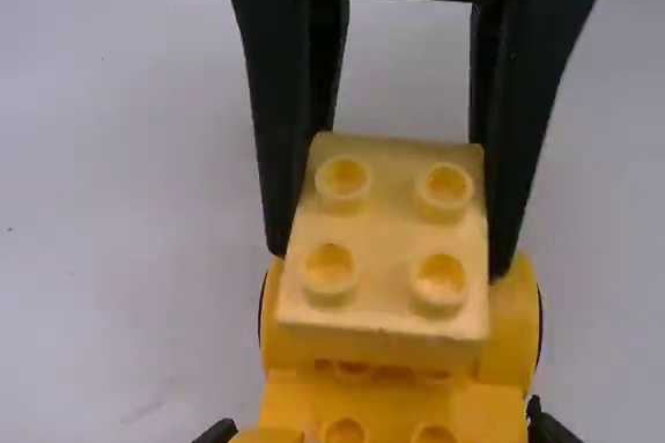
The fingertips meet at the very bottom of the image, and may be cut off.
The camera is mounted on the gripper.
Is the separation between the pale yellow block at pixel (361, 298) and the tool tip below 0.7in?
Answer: no
